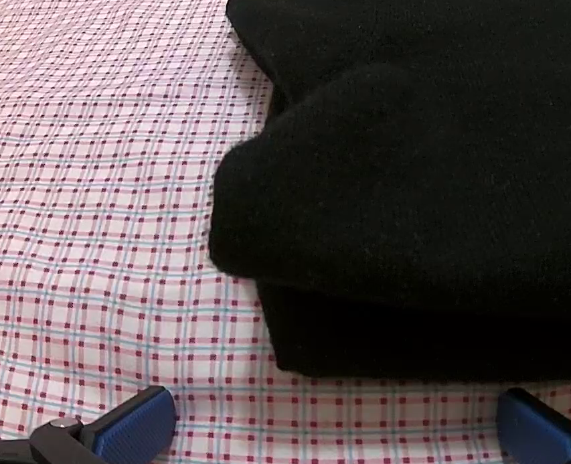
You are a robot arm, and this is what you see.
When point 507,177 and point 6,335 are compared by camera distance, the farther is point 6,335.
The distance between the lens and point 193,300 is 15.5cm.
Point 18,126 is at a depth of 21.4cm.
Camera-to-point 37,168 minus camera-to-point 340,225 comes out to 9.4cm.
